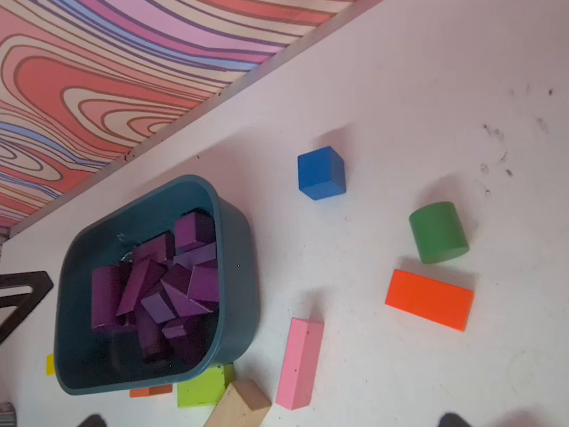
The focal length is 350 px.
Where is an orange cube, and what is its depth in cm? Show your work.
Location: (436, 301)
Edges: (424, 317), (435, 280)
Size in the image = √((435 - 424)² + (317 - 280)²) = 39 px
True size ≈ 2.4 cm
Distance = focal length · true size / size in the image = 350 · 2.4 / 39 = 21.5 cm
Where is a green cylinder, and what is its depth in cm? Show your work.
Location: (436, 226)
Edges: (429, 204), (446, 259)
Size in the image = √((446 - 429)² + (259 - 204)²) = 58 px
True size ≈ 3.6 cm
Distance = focal length · true size / size in the image = 350 · 3.6 / 58 = 21.7 cm
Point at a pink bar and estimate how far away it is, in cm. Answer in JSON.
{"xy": [306, 331], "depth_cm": 26.6}
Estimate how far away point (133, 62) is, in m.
0.407
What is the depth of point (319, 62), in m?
0.348
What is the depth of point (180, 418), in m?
0.354
